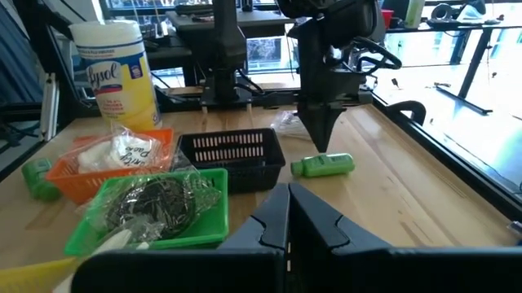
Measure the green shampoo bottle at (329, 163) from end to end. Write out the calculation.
True size ~ 9.5 cm
Opposite edges: (291, 169), (352, 161)
Size in the image = sqrt((352 - 291)**2 + (169 - 161)**2) = 62 px
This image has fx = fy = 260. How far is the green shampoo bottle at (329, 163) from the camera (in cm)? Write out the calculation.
Depth = focal length * true size / size in the image = 260 * 9.5 / 62 = 39.8 cm
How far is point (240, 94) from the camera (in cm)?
66.5
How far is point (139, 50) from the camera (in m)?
0.467
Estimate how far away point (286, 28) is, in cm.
103.6
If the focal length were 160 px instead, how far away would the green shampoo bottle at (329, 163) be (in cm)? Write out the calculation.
Depth = focal length * true size / size in the image = 160 * 9.5 / 62 = 24.5 cm
